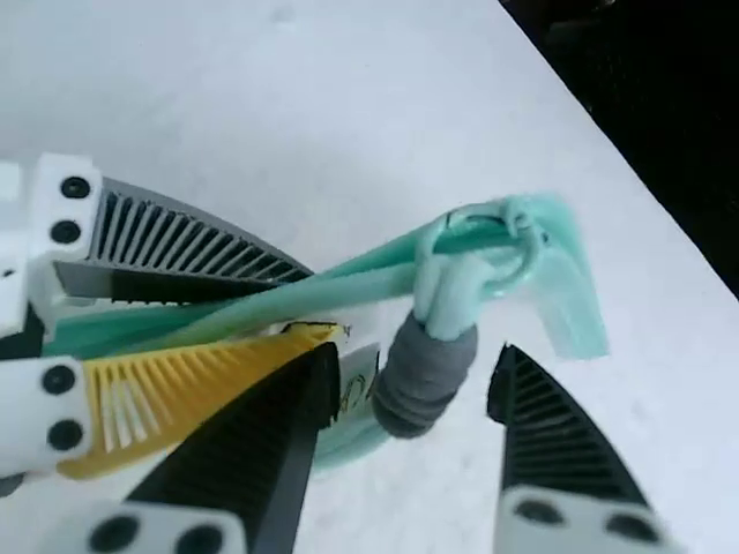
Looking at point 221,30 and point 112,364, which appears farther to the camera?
point 221,30

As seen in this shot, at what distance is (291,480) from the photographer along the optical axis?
0.10m

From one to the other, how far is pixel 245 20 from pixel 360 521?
1.104 ft

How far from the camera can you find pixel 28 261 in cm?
11.2

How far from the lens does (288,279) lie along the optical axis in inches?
5.73

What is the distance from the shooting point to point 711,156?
0.61 metres

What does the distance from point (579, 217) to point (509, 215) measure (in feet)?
1.02

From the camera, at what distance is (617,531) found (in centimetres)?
7.4

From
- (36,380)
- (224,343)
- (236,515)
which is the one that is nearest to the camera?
(236,515)

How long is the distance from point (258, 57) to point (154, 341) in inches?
11.14

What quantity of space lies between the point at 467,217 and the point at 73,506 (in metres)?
0.24

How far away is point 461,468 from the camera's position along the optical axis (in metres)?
0.31

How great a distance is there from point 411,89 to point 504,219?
30.7 centimetres

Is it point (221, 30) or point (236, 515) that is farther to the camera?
point (221, 30)

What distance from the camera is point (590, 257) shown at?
1.270ft

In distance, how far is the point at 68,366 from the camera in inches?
4.23

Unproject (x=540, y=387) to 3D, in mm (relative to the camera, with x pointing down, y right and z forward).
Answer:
(24, 35, 114)

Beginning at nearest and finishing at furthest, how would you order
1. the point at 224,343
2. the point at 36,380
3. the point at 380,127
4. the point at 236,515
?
1. the point at 236,515
2. the point at 36,380
3. the point at 224,343
4. the point at 380,127

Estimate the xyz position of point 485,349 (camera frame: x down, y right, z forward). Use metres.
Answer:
(0.046, 0.067, 0.335)

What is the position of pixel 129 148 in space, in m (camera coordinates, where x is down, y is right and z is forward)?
(-0.078, -0.151, 0.314)

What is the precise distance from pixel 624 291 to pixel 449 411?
169 mm

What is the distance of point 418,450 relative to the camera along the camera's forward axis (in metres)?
0.30

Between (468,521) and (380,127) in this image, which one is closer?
(468,521)
